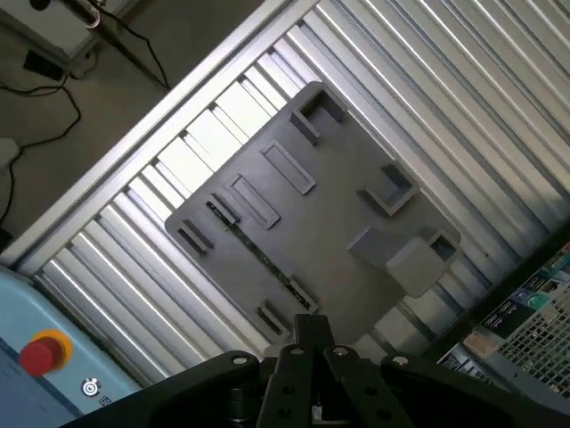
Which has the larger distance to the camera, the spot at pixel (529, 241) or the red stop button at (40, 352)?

The spot at pixel (529, 241) is further away.

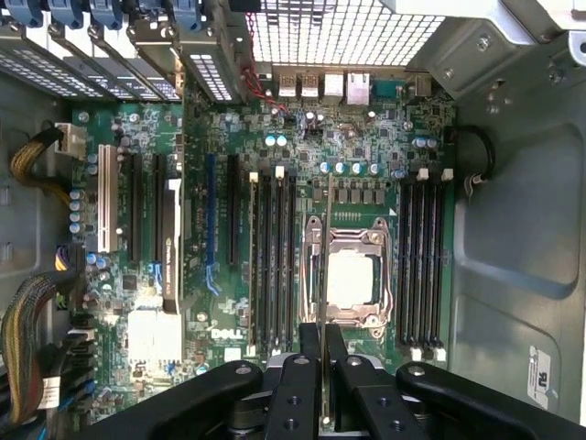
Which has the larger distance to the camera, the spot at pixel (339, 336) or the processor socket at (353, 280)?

The processor socket at (353, 280) is further away.

